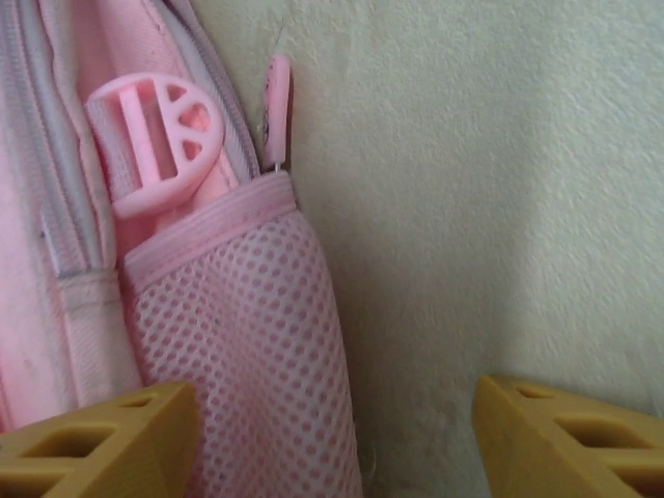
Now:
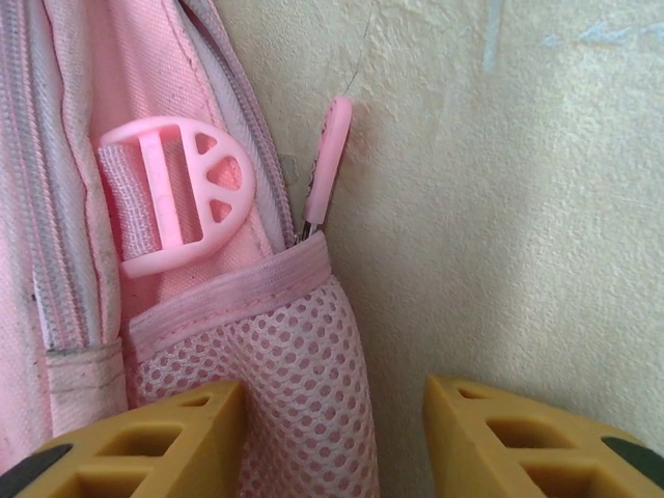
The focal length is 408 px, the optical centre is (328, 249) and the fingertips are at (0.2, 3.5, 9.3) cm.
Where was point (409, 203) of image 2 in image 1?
[331, 132]
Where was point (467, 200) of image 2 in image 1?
[375, 120]
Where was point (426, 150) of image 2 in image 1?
[341, 84]
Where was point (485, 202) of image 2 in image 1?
[389, 119]
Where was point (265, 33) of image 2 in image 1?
[207, 6]
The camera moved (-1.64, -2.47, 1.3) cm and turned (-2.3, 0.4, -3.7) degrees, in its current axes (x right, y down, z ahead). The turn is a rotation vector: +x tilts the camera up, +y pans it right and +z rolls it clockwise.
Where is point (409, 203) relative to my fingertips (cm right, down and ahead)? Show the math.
In image 1: (331, 132)
Lens distortion: small
Without the rotation = (331, 132) rotated by (2.3, -0.4, 3.7) degrees = (336, 114)
Shift in y = 114 - 203 = -89 px
Pixels from centre = 114 - 249 = -135 px
Depth = (focal length · move down - pixels from centre · move ahead) / shift = (408 · (-2.47) - (-135) · 1.3) / (-89) = (-1007.76 - (-175.5)) / (-89) = -832.26 / (-89) = 9.4 cm
Right of the camera = (x - centre x) · depth / focal length = (409 - 328) · 9.4 / 408 = 1.9 cm
Down from the camera = (y - centre y) · depth / focal length = (203 - 249) · 9.4 / 408 = -1.1 cm
Offset = (right, down, depth) - fingertips = (1.9, -1.1, 9.4) - (0.2, 3.5, 9.3) = (1.7, -4.6, 0.1) cm
If I closed now, would that point be between the fingertips? no
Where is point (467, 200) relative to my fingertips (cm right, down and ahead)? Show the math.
In image 1: (375, 120)
Lens distortion: small
Without the rotation = (375, 120) rotated by (2.3, -0.4, 3.7) degrees = (382, 105)
Shift in y = 105 - 200 = -95 px
Pixels from centre = 105 - 249 = -144 px
Depth = (focal length · move down - pixels from centre · move ahead) / shift = (408 · (-2.47) - (-144) · 1.3) / (-95) = (-1007.76 - (-187.2)) / (-95) = -820.56 / (-95) = 8.6 cm
Right of the camera = (x - centre x) · depth / focal length = (467 - 328) · 8.6 / 408 = 2.9 cm
Down from the camera = (y - centre y) · depth / focal length = (200 - 249) · 8.6 / 408 = -1.0 cm
Offset = (right, down, depth) - fingertips = (2.9, -1.0, 8.6) - (0.2, 3.5, 9.3) = (2.7, -4.5, -0.7) cm
If I closed now, would that point be between the fingertips? no
